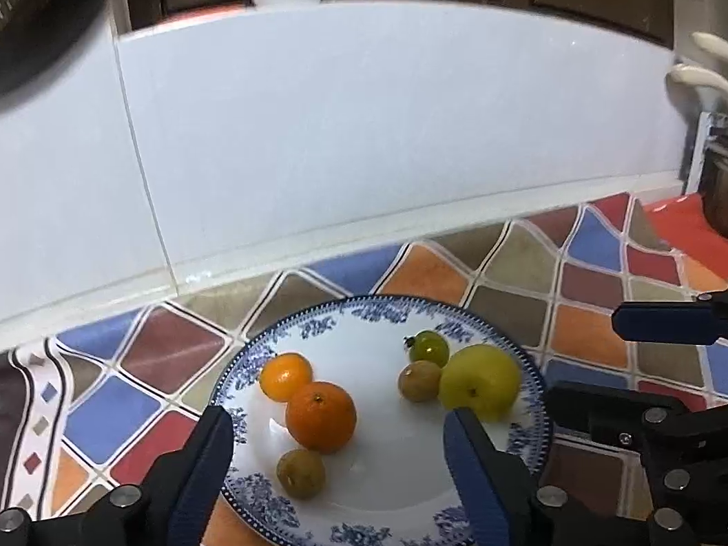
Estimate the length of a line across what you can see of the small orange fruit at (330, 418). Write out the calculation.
True span ~ 4.1 cm
Edges: (286, 407), (356, 425)
Span in pixels = sqrt((356 - 286)**2 + (425 - 407)**2) = 72 px
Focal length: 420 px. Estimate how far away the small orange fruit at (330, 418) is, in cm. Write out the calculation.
Distance = focal length * true span / span in pixels = 420 * 4.1 / 72 = 23.9 cm
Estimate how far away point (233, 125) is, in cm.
28.4
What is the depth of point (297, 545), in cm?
18.6
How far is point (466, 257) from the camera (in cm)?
37.2
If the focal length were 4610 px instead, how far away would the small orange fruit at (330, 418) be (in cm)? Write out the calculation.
Distance = focal length * true span / span in pixels = 4610 * 4.1 / 72 = 262.5 cm
